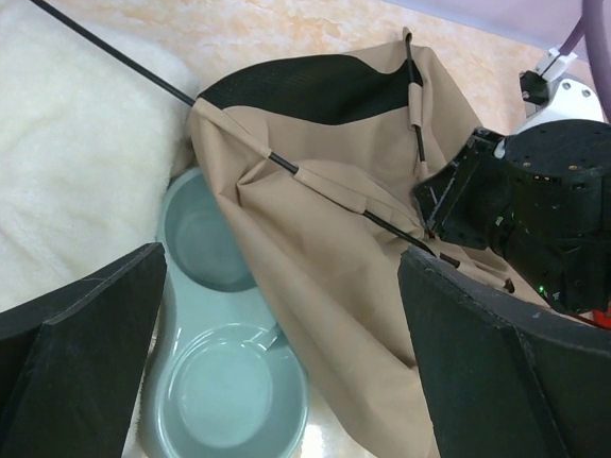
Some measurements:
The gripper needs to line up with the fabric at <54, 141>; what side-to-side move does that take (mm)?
Left by 173 mm.
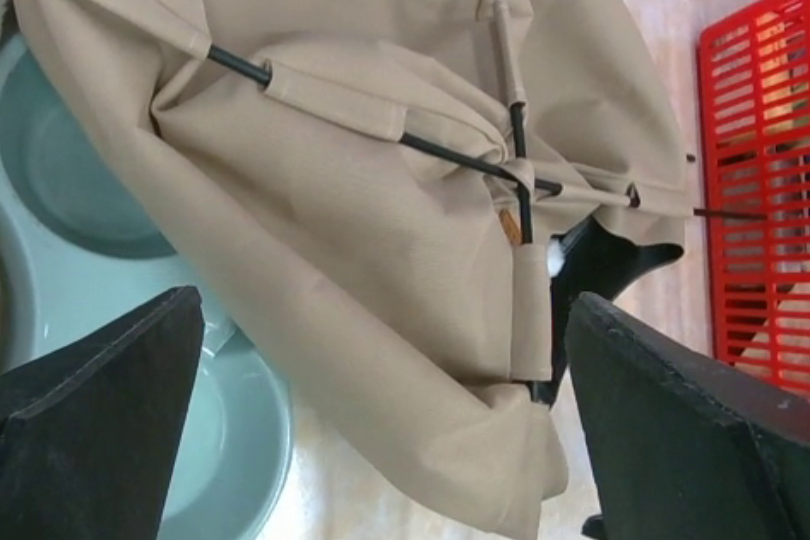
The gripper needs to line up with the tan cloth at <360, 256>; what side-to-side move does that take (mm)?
Left by 9 mm.
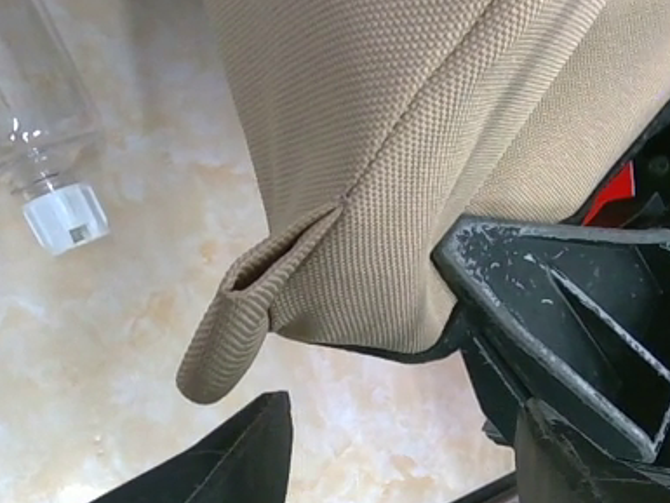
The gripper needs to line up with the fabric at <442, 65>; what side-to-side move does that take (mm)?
Right by 7 mm.
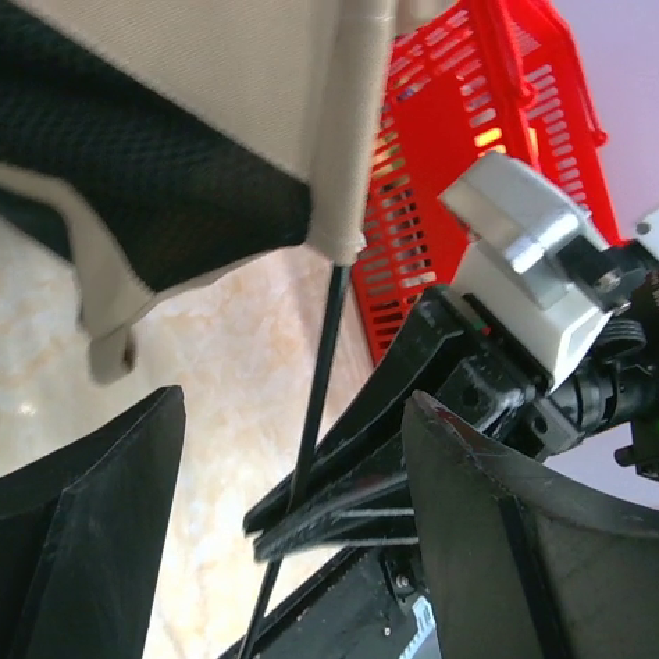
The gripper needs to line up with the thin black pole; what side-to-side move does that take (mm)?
Right by 4 mm.
